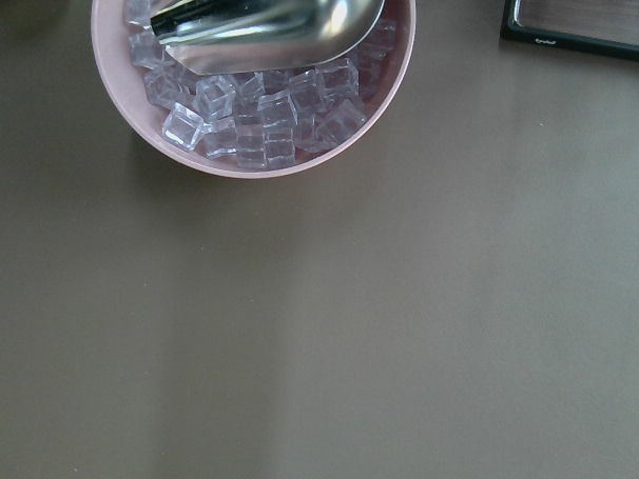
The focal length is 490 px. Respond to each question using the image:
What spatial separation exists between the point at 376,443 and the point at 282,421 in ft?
0.25

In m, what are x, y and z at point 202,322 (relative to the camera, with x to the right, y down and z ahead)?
(-0.093, 0.067, 0.391)

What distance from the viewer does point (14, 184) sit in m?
0.40

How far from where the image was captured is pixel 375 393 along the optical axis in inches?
15.15

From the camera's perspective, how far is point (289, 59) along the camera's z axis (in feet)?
1.04

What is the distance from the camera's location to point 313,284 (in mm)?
390

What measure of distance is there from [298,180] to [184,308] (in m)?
0.14

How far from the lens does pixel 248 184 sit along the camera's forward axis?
395 millimetres

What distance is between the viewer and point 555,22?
0.39m

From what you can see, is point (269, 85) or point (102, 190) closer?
point (269, 85)

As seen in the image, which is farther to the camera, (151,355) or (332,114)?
(151,355)

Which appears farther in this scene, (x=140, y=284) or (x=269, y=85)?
(x=140, y=284)

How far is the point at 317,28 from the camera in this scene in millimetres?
301

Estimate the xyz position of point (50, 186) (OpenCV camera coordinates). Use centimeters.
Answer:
(-22.0, -4.3, 39.9)

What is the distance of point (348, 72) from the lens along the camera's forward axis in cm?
33.5

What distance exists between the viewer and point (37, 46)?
0.41 m

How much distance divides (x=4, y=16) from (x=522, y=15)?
0.43 m

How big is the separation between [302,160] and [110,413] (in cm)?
25.5

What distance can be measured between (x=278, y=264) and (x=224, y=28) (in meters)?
0.18

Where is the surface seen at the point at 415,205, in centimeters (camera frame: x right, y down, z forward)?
(7.7, -2.7, 39.1)

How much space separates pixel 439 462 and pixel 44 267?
1.155ft
